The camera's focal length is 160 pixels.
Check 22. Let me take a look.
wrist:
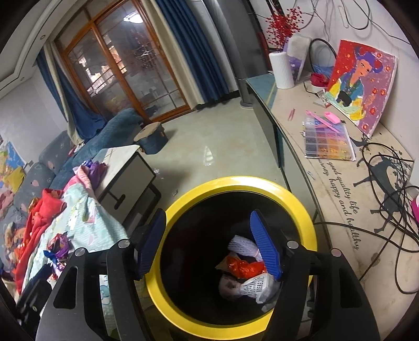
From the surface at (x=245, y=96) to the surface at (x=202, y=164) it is 0.936 metres.
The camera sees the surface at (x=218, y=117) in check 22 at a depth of 1.705 metres.
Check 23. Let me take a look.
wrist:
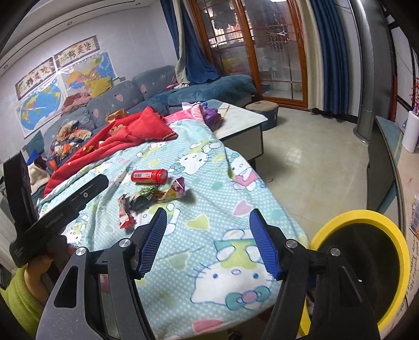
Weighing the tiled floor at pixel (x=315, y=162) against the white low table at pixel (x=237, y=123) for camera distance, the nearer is the white low table.
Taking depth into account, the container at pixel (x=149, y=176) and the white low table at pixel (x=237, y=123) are 0.642 metres apart.
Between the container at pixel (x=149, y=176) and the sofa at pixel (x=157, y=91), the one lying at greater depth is the sofa.
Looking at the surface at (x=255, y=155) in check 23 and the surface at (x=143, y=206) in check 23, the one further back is the surface at (x=255, y=155) in check 23.
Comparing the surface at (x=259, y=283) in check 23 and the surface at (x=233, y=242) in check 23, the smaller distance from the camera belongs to the surface at (x=259, y=283) in check 23.
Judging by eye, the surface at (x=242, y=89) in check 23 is 1.935 metres from the camera.
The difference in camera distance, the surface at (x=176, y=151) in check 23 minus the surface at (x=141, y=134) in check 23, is -0.090 metres.
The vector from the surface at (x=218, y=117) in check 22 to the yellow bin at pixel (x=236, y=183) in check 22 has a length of 1.550 metres.
